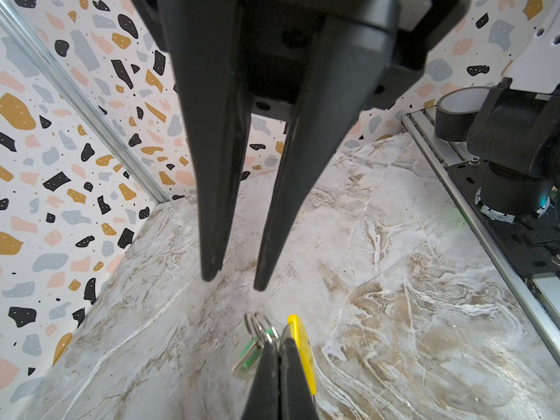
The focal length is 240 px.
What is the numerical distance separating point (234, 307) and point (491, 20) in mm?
667

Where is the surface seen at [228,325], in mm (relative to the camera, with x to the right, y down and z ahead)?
(-77, 163, 345)

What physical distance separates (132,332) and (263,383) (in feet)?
1.47

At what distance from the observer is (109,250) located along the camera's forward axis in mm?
591

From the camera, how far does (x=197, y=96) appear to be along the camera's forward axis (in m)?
0.07

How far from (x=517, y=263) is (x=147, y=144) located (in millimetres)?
794

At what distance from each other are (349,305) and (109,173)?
68.3 cm

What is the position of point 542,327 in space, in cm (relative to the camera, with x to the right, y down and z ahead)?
(25.6, 10.7, 22.8)

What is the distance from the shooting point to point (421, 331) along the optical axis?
25.8 cm

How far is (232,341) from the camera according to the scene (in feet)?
1.07

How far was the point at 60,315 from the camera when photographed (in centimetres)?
46.7

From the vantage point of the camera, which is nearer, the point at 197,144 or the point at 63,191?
the point at 197,144

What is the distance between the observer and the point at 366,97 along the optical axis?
6.6 cm

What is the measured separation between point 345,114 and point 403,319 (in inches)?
11.11

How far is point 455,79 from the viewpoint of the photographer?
1.705ft

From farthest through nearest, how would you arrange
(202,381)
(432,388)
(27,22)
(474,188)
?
(27,22) → (474,188) → (202,381) → (432,388)

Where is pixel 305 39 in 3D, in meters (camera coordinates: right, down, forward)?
(0.007, -0.046, 0.071)

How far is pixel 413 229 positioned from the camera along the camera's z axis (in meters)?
0.35

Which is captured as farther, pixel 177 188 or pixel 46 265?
pixel 177 188

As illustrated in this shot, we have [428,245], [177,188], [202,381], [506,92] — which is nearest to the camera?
[506,92]

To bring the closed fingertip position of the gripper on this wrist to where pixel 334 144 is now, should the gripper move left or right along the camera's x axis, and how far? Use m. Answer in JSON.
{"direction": "right", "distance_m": 0.018}

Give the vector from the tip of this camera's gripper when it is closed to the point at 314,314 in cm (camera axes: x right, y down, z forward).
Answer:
(4.8, 7.7, 22.2)

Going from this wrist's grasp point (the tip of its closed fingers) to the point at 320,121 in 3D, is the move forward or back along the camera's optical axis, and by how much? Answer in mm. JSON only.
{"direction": "back", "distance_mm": 25}

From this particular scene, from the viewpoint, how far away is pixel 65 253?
0.50m

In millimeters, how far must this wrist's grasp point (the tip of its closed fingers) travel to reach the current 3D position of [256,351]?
9

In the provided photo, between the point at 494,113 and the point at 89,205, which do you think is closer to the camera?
the point at 494,113

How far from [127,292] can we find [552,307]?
0.65m
